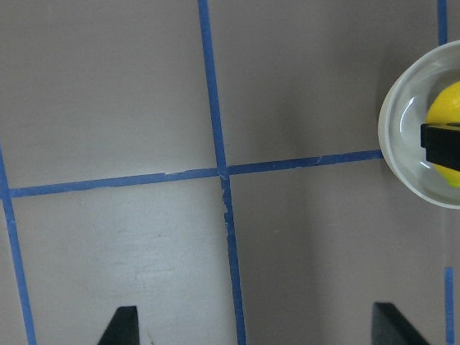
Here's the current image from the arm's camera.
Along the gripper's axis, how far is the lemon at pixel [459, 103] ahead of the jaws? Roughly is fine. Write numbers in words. One hundred eighty-four millimetres
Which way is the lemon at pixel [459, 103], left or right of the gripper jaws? Right
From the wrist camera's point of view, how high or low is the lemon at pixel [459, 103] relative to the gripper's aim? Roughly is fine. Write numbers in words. One hundred millimetres up
